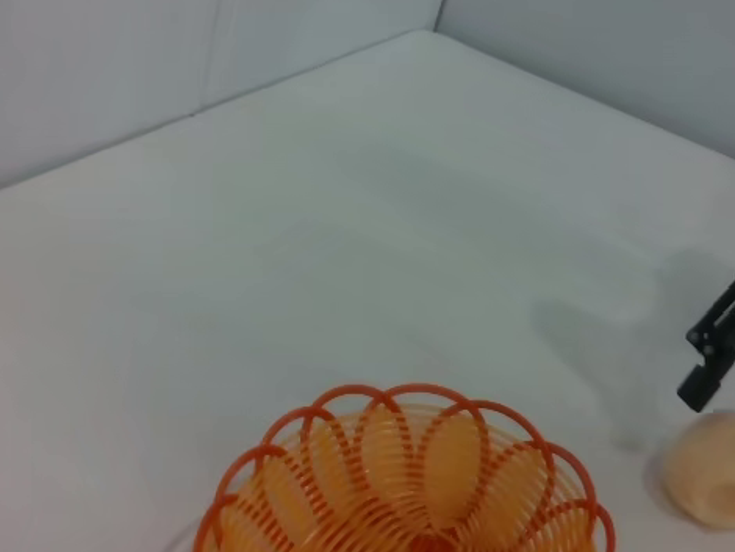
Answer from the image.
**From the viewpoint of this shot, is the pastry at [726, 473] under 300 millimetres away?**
No.

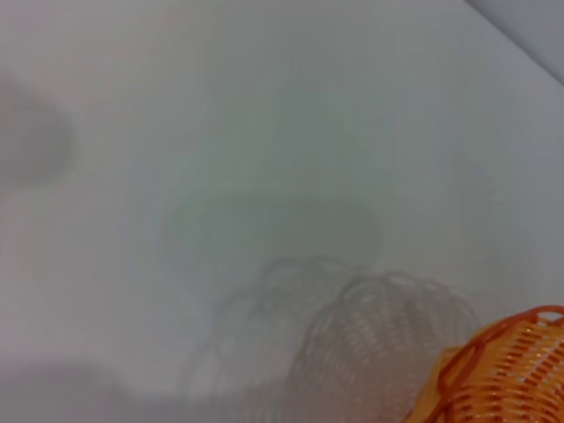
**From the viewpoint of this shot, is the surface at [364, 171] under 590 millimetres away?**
Yes.

